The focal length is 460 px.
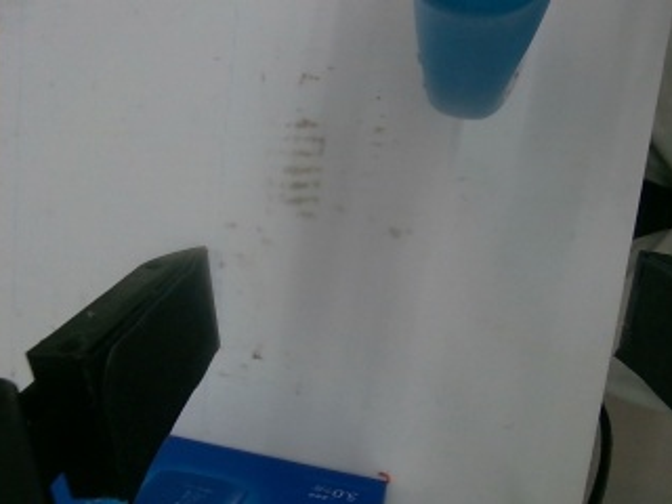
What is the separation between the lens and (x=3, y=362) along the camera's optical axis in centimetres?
41.3

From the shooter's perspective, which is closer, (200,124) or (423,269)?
(423,269)

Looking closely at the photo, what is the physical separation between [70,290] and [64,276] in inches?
0.52

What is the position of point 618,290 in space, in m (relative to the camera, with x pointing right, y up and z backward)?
(0.196, -0.027, -0.300)

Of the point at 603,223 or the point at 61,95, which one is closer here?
the point at 603,223

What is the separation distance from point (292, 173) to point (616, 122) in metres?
0.228

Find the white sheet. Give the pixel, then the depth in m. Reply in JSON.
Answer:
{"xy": [347, 261], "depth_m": 0.339}

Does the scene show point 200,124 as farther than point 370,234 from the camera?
Yes

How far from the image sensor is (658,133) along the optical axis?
40.7cm

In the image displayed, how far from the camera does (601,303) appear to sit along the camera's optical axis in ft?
0.993

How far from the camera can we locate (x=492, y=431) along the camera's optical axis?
32.6cm

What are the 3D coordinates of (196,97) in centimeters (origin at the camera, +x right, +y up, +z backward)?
(-10.5, 11.7, -35.4)

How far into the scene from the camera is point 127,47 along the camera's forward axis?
36.3cm

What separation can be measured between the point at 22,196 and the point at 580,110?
17.24 inches

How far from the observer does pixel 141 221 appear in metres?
0.373

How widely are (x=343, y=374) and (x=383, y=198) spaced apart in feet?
0.447

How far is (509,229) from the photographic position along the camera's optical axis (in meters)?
0.313

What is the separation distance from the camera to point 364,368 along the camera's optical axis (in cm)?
34.3
